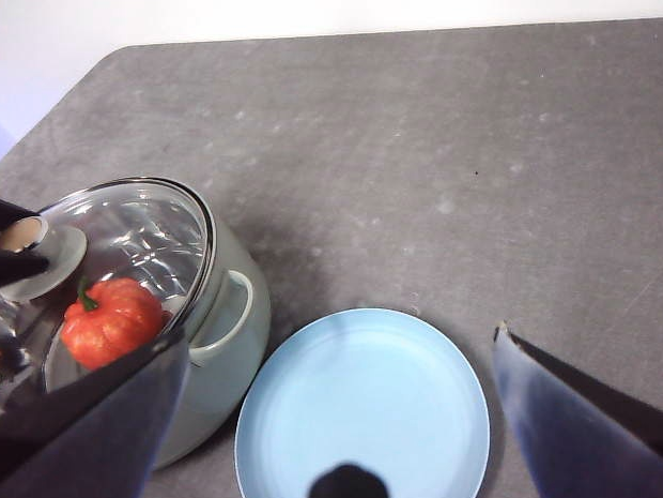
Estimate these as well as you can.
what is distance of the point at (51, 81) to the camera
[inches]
46.3 inches

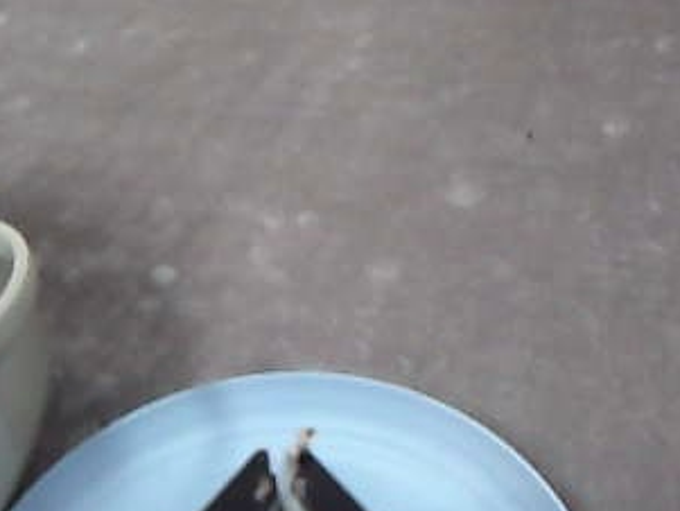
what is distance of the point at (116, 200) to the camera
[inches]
20.2 inches

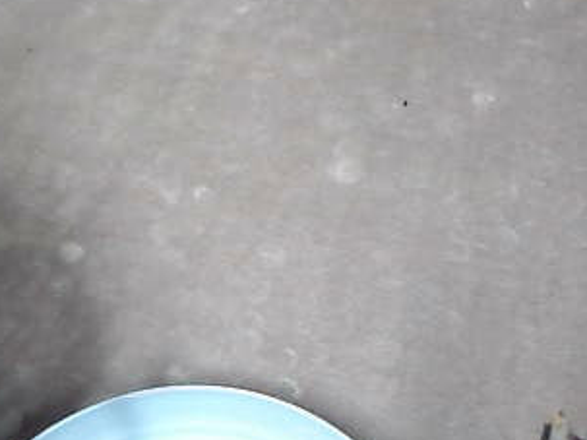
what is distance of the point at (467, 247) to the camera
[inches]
16.7 inches

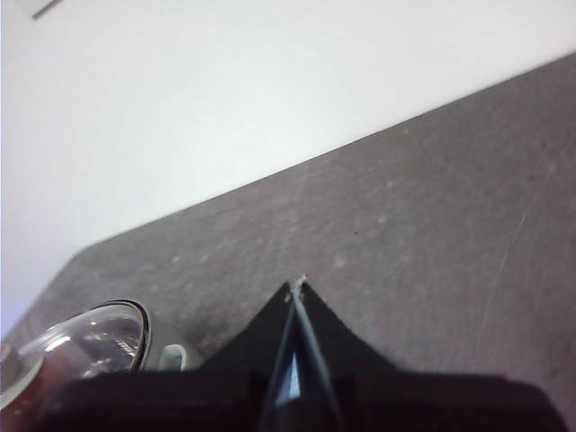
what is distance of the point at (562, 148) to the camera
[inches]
19.8 inches

